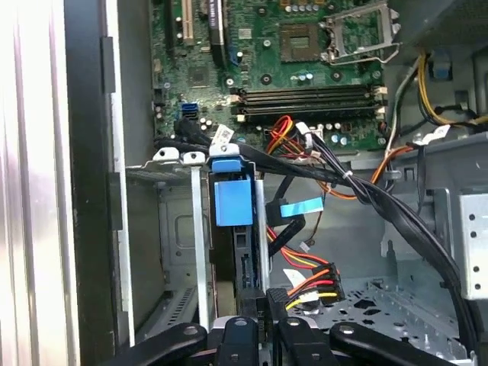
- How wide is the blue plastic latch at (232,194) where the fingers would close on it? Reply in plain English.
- Maybe 0.021 m.
